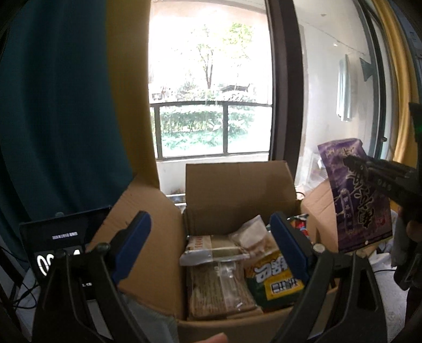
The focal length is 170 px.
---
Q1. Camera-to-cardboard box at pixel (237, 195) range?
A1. 0.35 m.

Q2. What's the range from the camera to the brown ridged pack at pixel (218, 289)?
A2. 0.19 m.

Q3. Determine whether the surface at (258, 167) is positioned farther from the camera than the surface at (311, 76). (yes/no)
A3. No.

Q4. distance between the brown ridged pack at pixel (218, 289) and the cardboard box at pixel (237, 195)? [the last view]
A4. 0.21 m.

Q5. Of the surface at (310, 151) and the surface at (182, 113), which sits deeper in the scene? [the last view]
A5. The surface at (310, 151).

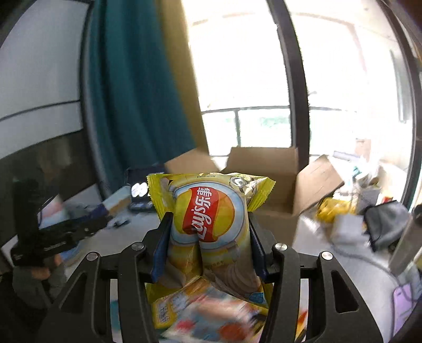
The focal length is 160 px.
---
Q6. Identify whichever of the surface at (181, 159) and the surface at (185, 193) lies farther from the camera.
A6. The surface at (181, 159).

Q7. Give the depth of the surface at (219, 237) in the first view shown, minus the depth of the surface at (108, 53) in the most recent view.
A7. -0.15 m.

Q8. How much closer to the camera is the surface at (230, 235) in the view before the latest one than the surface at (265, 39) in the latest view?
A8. 0.18 m.

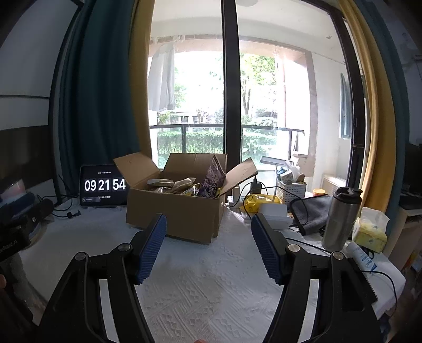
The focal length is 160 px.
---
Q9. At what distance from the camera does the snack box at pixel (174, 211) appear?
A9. 0.41 m.

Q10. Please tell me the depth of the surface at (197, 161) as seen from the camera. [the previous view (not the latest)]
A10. 0.53 m.

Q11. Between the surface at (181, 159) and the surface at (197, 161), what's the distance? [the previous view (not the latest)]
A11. 0.07 m.

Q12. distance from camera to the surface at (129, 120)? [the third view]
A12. 0.55 m.

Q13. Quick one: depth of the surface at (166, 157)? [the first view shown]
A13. 1.81 m.

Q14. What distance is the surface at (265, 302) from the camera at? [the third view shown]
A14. 0.21 m.

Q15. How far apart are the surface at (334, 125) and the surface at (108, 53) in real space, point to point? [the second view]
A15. 2.33 m.

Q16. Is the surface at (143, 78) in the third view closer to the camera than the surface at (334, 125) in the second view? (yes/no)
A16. Yes.

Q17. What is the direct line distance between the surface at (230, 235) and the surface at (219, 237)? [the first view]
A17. 0.02 m.

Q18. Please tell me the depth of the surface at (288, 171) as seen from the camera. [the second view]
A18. 0.48 m.

